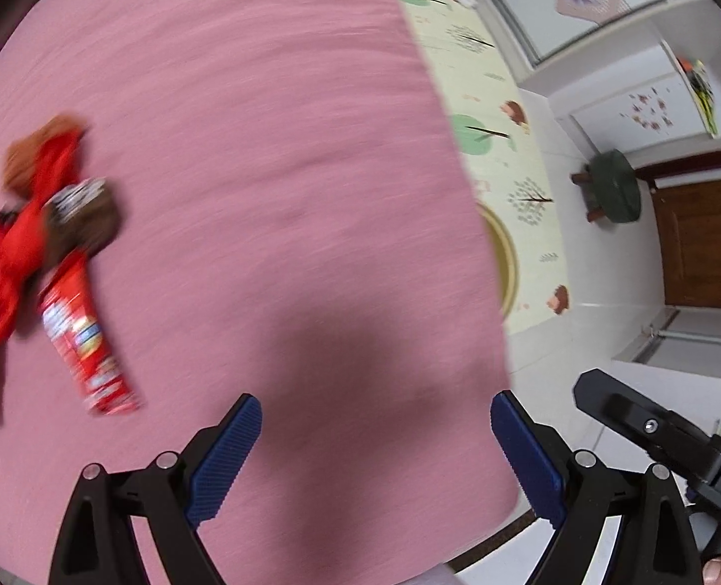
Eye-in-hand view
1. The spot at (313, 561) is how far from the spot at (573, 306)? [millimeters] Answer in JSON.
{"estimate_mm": 1252}
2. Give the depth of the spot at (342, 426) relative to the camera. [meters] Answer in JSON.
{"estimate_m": 0.194}
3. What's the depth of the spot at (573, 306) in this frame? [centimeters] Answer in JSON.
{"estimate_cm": 102.6}
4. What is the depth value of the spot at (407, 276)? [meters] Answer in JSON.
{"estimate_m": 0.217}
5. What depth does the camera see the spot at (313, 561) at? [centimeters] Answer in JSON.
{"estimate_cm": 17.4}
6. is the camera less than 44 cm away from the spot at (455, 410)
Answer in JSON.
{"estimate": true}
